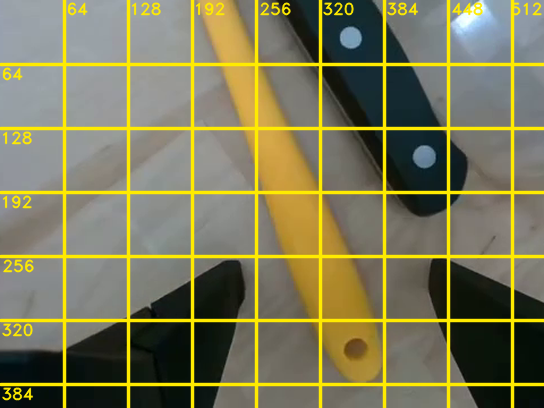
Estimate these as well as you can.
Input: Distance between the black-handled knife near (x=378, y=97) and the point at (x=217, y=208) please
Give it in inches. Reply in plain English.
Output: Approximately 1.9 inches.
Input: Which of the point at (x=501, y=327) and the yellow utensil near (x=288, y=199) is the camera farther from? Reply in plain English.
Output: It would be the yellow utensil near (x=288, y=199).
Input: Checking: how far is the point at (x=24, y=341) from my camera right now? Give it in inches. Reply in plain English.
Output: Approximately 3.9 inches.
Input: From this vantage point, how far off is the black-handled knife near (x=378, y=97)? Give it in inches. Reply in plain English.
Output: Roughly 3.4 inches.
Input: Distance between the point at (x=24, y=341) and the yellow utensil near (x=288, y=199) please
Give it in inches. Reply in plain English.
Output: About 3.1 inches apart.
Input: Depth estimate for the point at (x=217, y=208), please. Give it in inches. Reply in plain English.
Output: It's 3.9 inches away.
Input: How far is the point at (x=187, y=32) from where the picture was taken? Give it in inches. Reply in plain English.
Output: It's 3.9 inches away.
